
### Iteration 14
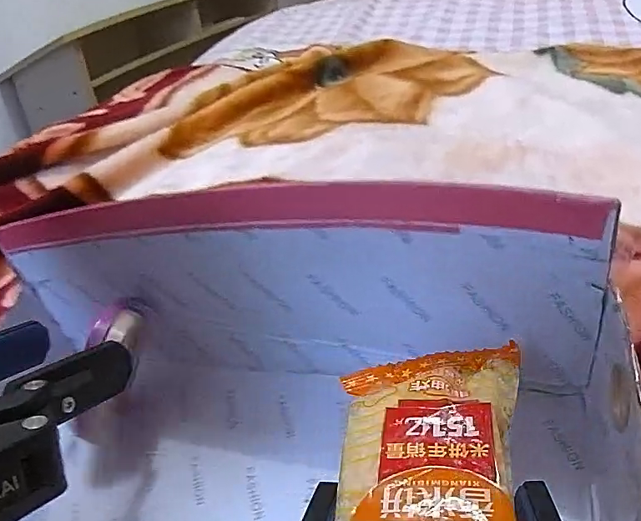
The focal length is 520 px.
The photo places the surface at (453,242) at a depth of 13.9 cm.
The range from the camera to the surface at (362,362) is 19.6 cm.
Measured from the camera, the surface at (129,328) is 18.8 cm away.

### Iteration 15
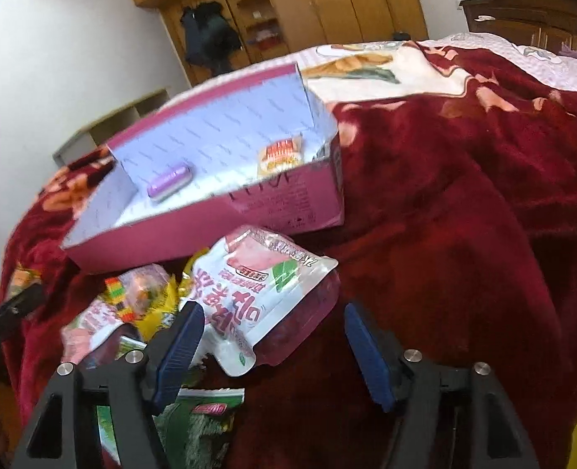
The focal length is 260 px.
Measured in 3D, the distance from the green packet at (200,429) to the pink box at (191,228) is 12.6 cm.

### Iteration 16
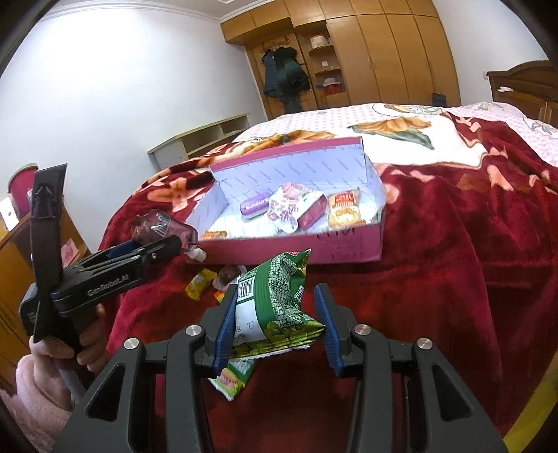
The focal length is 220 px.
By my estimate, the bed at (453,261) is 14.4 cm from the camera.
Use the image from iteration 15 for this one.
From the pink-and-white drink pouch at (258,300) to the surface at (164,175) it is 24.0 cm.
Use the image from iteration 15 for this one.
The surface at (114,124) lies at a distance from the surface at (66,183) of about 136.9 cm.

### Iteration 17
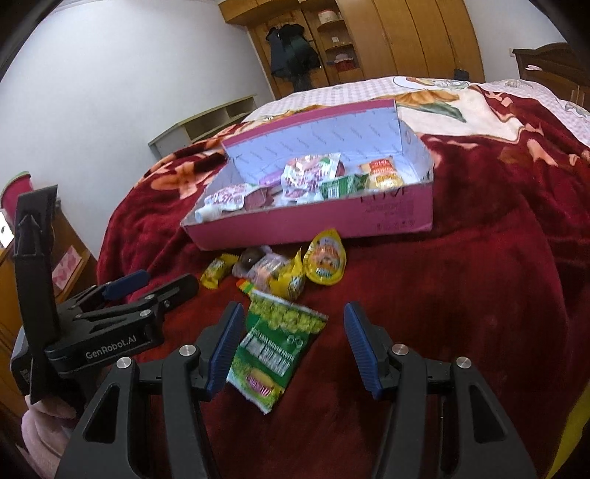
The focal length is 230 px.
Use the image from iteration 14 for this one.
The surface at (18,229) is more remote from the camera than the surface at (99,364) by 5.4 cm.

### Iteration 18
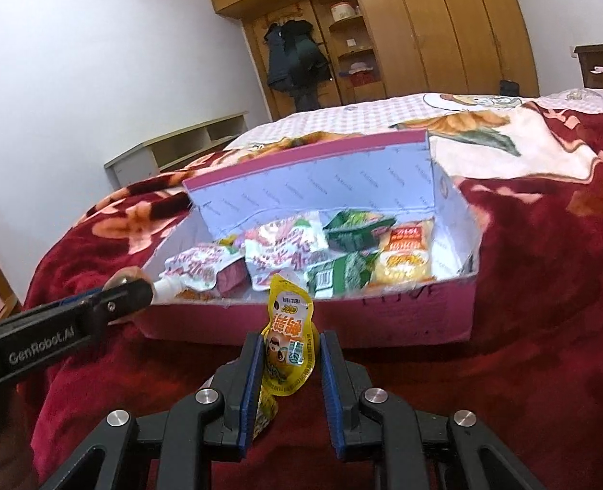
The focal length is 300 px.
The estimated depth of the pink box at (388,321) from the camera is 15.3 cm.
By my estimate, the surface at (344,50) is 275.2 cm from the camera.
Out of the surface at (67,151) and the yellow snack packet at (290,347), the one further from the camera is the surface at (67,151).
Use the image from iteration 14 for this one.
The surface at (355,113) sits 47.7 cm from the camera.
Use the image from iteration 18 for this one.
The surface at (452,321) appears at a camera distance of 14.7 cm.
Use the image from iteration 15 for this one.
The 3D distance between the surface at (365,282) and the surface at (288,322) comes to 4.5 cm.
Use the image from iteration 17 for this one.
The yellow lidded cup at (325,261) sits 19.3 cm from the camera.
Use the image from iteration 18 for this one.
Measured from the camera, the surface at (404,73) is 231.2 cm away.
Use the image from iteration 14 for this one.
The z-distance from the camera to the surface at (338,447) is 17.7 cm.
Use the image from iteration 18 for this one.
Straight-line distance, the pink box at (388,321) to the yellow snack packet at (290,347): 6.8 cm.
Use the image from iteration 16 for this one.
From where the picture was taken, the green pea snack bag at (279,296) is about 10.1 cm away.
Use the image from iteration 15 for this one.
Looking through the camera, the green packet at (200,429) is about 7.2 cm away.
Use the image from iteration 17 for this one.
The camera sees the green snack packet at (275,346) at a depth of 13.7 cm.
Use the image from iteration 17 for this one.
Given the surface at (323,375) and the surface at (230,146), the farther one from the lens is the surface at (230,146).
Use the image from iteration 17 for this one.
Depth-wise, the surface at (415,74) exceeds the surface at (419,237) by 161.5 cm.
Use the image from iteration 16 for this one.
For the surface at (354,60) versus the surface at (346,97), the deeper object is the surface at (346,97).
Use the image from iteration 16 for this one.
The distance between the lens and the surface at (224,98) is 227.4 cm.
